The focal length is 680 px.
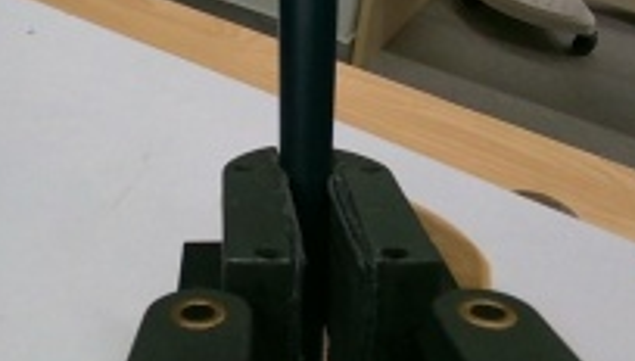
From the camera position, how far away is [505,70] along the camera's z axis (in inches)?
68.87

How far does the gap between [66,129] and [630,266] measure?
0.306m

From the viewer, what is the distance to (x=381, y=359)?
7.9 cm

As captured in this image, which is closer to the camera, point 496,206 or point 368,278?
point 368,278

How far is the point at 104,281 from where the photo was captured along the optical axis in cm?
29.8

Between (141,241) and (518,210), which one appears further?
(518,210)

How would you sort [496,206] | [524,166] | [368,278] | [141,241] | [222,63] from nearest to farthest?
[368,278] → [141,241] → [496,206] → [524,166] → [222,63]

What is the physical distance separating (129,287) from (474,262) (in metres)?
0.152

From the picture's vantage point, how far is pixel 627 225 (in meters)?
0.406

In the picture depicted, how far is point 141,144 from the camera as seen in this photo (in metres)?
0.375

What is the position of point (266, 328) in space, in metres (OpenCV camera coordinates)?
(-0.006, 0.017, 0.077)

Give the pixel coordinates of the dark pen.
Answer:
[306,26]

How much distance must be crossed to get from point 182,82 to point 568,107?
1.405 metres

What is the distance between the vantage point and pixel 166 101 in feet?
1.344

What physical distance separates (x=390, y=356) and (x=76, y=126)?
341 millimetres

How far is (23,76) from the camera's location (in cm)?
41.2

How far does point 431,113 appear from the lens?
471mm

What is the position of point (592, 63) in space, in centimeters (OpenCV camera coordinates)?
(70.4, -30.3, 182.7)
